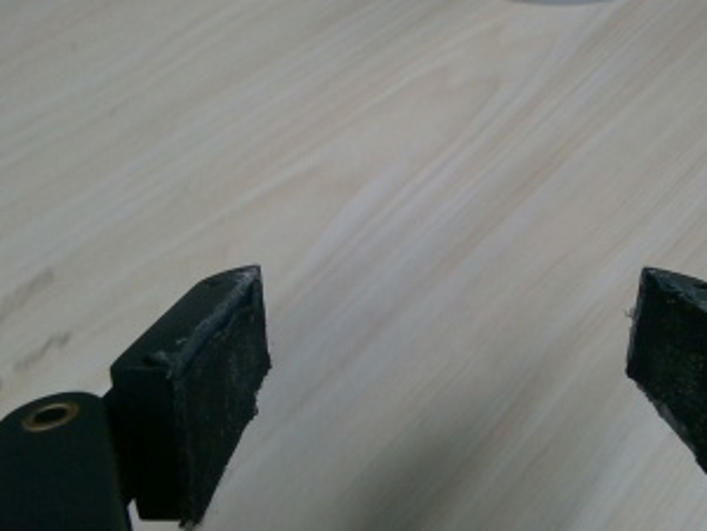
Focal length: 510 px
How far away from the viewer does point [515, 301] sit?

16.5 centimetres.

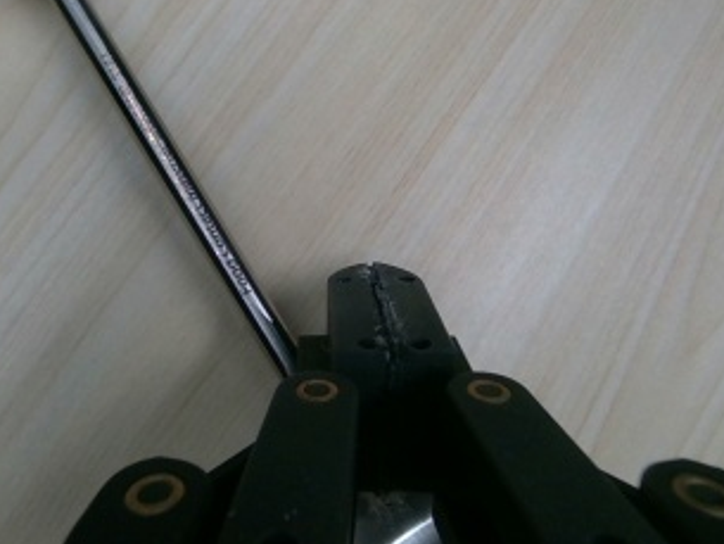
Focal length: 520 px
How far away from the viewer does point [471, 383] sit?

7.4 centimetres.

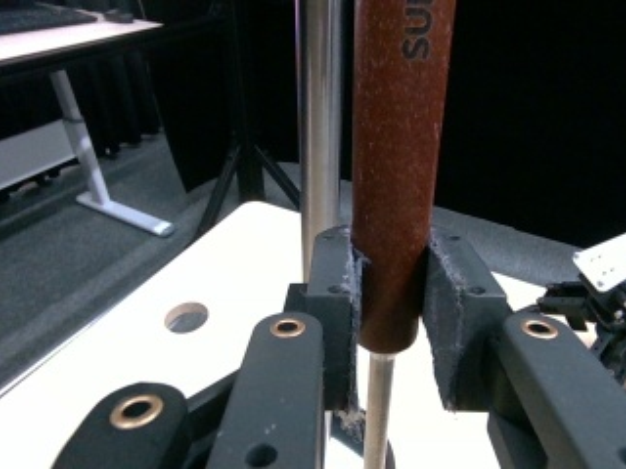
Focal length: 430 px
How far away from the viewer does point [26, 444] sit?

39.2 centimetres.

